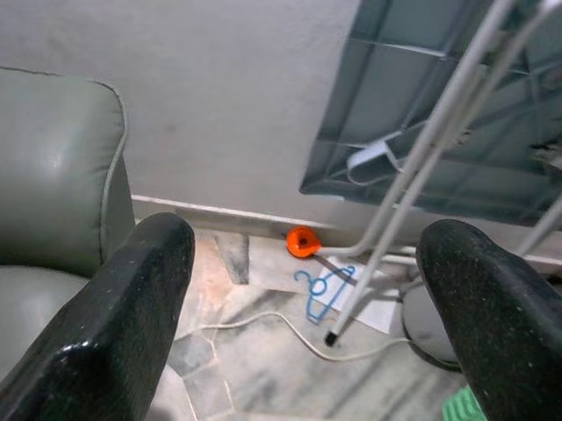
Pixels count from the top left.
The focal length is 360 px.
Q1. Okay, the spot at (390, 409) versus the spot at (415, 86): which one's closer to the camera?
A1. the spot at (415, 86)

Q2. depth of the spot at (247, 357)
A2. 88.3 cm

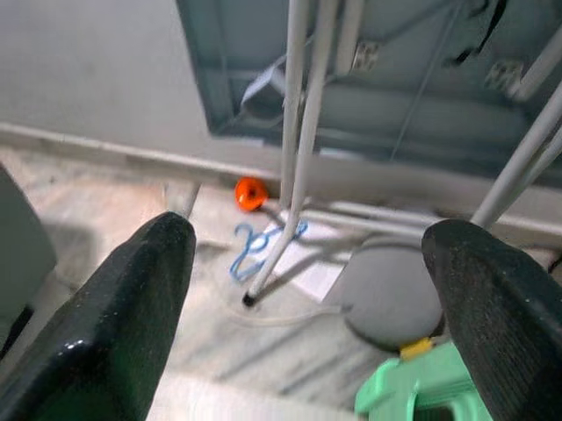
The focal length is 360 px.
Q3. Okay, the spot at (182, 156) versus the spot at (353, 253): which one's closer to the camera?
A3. the spot at (353, 253)

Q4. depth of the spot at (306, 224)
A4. 98.4 cm

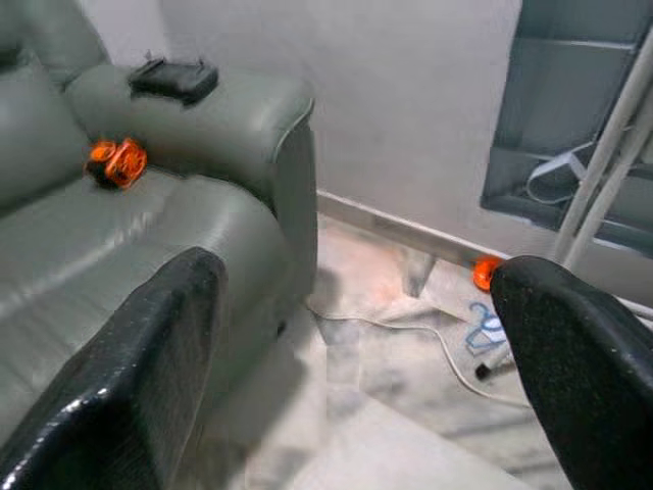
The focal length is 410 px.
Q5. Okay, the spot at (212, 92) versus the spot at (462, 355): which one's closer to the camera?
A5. the spot at (212, 92)

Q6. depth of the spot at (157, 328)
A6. 6.6 cm

